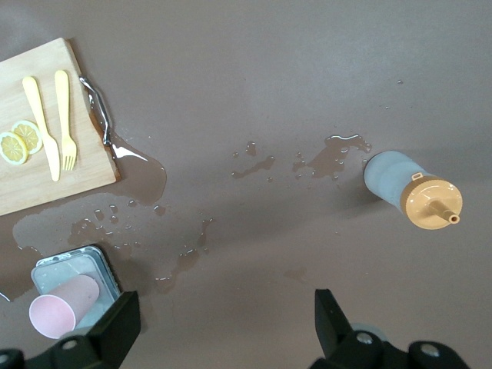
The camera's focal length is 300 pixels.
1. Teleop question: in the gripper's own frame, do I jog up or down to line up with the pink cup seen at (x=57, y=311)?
down
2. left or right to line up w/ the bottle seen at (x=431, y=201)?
right
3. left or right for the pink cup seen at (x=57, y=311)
left
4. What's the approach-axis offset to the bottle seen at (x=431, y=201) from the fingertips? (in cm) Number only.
13.4
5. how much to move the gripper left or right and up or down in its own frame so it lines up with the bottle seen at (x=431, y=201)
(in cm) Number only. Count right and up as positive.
19.6, 2.8
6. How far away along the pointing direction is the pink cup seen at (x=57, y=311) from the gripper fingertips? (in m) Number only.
0.277
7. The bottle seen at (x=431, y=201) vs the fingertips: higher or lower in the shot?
higher
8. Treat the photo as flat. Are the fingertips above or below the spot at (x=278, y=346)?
above
